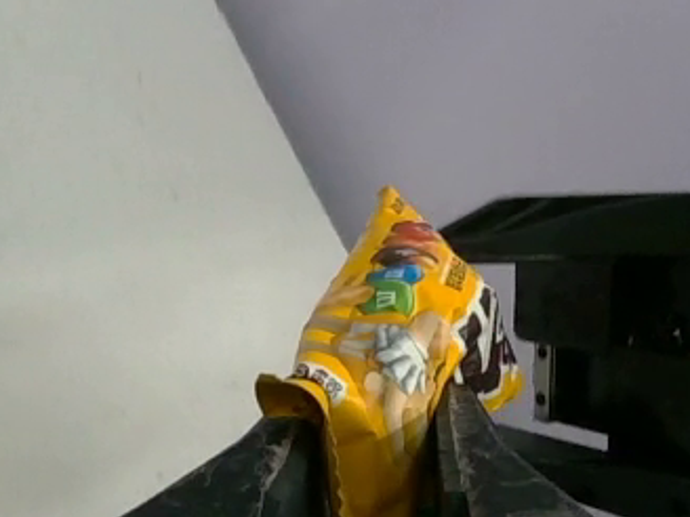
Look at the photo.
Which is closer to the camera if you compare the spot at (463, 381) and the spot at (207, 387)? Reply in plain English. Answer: The spot at (463, 381), I think.
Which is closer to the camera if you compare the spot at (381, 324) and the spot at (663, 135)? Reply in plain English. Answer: The spot at (381, 324), I think.
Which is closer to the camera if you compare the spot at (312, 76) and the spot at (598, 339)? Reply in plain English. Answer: The spot at (598, 339), I think.
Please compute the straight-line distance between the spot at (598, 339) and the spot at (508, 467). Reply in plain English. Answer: Close to 218 millimeters.
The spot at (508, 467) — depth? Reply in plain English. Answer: 98 millimeters, roughly.
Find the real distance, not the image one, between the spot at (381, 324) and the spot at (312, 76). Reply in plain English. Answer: Approximately 770 millimeters.
